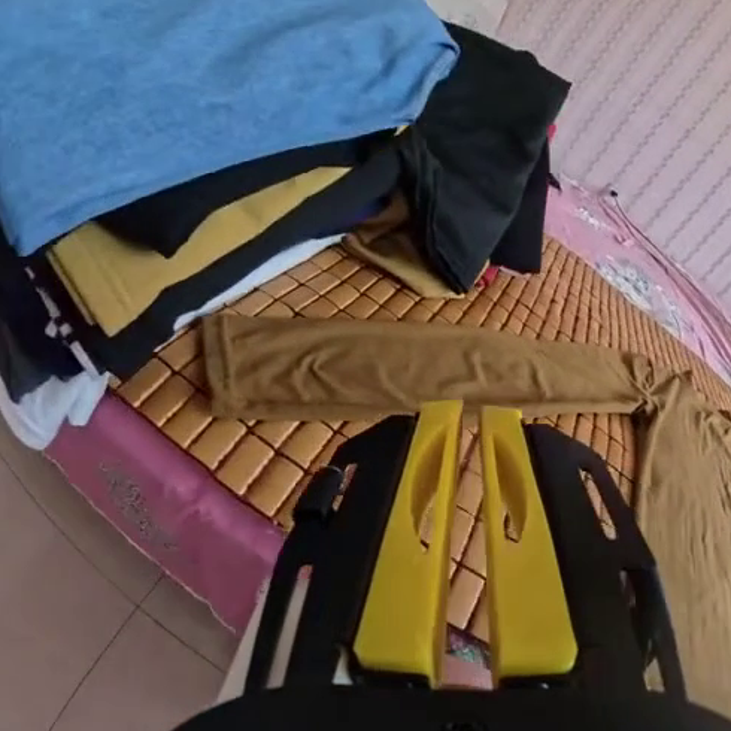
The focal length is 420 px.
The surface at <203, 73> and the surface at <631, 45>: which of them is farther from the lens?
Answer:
surface at <631, 45>
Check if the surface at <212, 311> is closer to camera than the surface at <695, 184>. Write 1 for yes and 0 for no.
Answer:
1
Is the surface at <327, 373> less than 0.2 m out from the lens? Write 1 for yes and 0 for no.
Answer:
0
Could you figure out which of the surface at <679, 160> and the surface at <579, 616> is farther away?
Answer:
surface at <679, 160>
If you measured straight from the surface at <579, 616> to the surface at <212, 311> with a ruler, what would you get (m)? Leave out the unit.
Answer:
0.322
